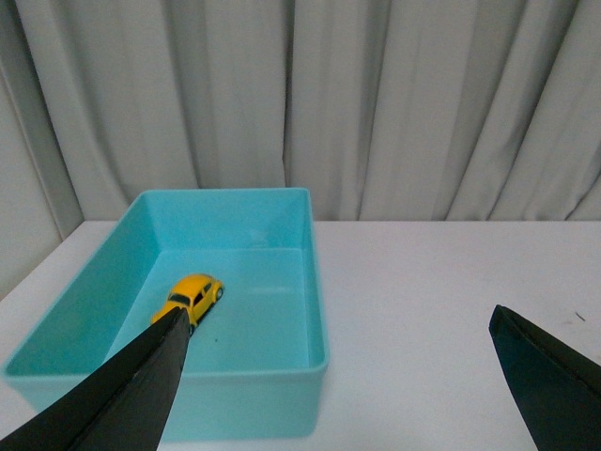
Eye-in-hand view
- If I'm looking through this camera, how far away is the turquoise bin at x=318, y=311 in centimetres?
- Roughly 31.4 cm.
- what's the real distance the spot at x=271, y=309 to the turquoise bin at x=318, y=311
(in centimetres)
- Roughly 15.8 cm.
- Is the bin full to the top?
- No, it's mostly empty.
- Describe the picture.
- A small yellow toy car sits in a turquoise bin on a white table, with a pale pleated curtain behind and two dark gripper fingers in the foreground.
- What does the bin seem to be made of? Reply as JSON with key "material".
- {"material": "plastic"}
